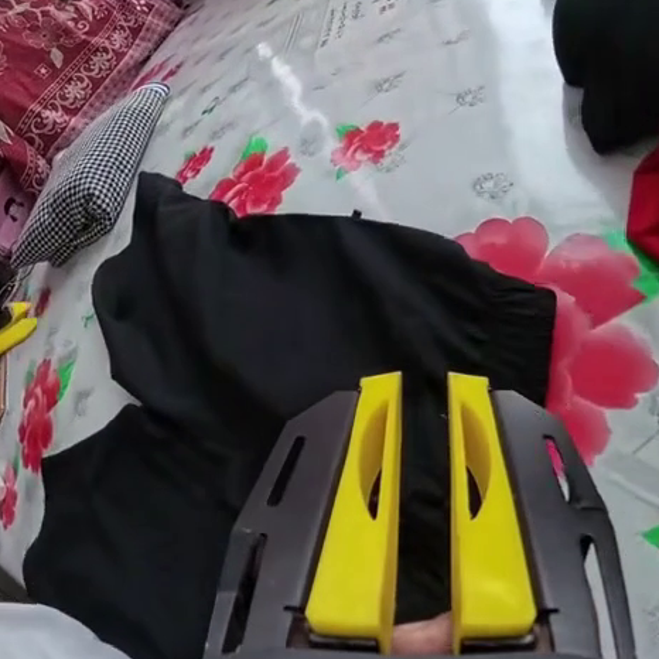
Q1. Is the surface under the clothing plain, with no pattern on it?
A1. No, it has a pattern printed on it.

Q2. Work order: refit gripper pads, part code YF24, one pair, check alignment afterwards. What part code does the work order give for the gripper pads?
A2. YF24

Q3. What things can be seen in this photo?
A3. Black clothing, a floral sheet or cover, a checkered cushion-like item, red patterned fabric, and a black and yellow gripper

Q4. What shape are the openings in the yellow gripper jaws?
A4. Half-oval, tapering to a point

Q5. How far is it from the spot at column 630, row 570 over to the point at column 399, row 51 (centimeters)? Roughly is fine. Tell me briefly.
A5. About 67 centimeters apart.

